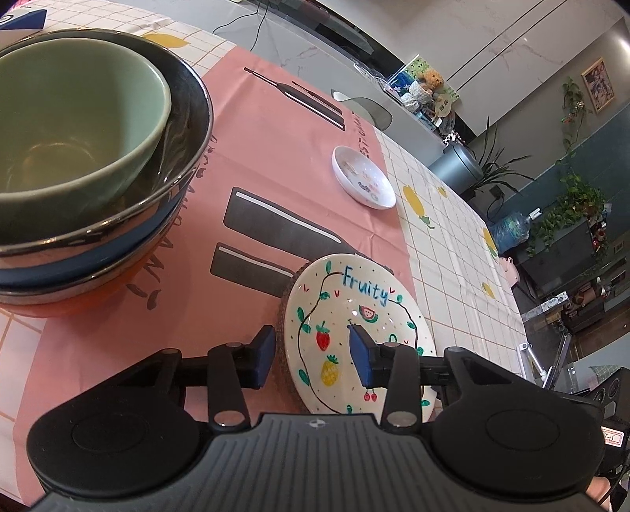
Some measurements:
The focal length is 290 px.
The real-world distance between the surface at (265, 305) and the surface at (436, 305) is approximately 0.21 m.
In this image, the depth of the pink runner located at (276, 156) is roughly 0.26 m.
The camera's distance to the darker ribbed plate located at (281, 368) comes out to 0.16 m.
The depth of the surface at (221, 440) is 0.05 m.
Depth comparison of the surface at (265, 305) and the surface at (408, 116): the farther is the surface at (408, 116).
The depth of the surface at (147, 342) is 0.12 m.
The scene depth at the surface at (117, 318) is 0.12 m.
